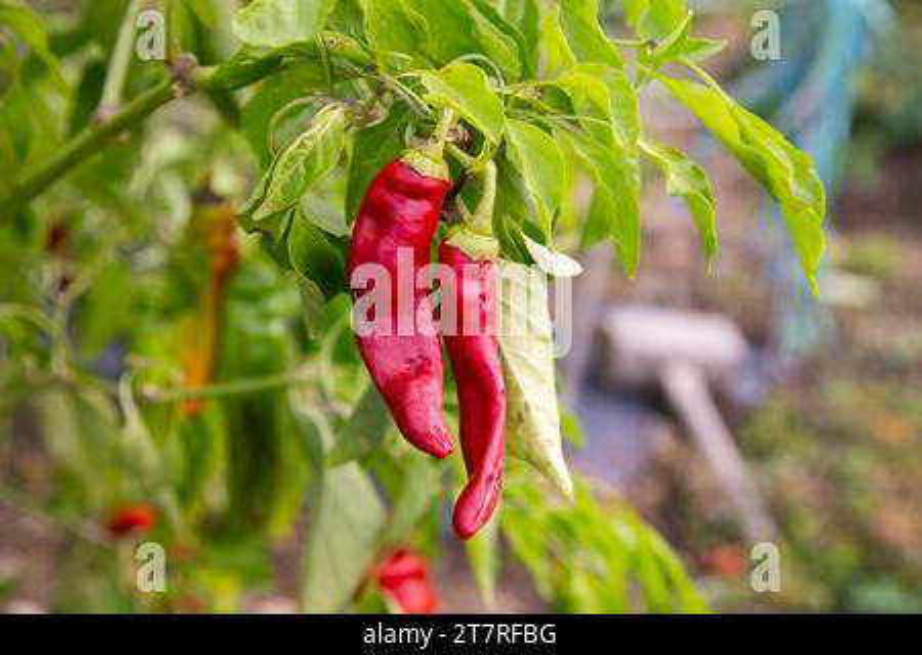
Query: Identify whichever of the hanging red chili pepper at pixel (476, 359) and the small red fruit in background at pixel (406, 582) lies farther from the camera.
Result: The small red fruit in background.
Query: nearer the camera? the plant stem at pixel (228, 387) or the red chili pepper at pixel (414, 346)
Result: The red chili pepper.
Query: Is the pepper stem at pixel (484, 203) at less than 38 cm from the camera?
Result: No.
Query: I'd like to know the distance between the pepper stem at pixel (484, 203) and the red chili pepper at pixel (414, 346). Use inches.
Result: About 2.0 in.
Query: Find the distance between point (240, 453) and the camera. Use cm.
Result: About 119.3 cm.
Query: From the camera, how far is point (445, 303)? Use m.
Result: About 0.732 m.
